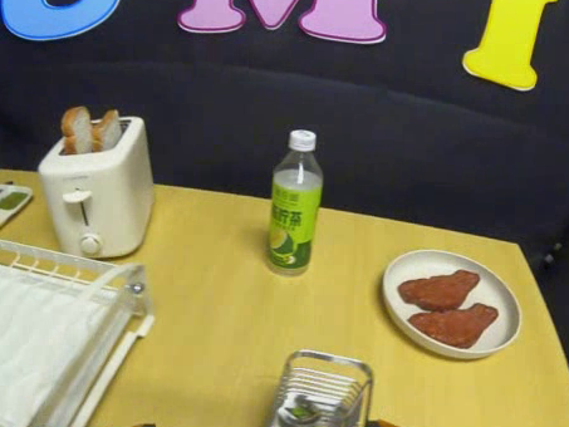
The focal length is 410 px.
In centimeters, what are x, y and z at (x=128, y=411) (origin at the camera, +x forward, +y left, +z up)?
(33.9, 15.4, -21.9)

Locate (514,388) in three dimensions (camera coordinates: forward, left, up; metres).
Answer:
(0.396, -0.282, -0.228)

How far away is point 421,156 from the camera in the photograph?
0.76 meters

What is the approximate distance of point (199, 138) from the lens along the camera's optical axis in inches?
30.21

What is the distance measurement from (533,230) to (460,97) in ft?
1.38

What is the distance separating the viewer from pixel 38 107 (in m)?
0.74

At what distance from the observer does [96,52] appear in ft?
2.18

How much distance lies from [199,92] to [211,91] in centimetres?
2.4

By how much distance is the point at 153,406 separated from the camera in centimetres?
34.9

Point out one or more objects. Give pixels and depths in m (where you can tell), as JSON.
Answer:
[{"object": "small wire basket", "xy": [317, 416]}, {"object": "white dish", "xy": [452, 303], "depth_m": 0.506}, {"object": "toaster", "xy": [97, 186], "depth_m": 0.483}, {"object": "green-labelled bottle", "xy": [295, 205], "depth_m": 0.493}]

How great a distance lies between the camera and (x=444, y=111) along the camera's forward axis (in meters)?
0.70

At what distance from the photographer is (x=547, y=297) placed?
0.89 metres

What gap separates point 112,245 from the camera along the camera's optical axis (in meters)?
0.54

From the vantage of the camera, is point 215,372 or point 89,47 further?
point 89,47

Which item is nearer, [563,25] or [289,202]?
[289,202]

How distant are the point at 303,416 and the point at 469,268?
379mm

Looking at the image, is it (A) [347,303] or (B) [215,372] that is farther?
(A) [347,303]

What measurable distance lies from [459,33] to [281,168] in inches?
17.72
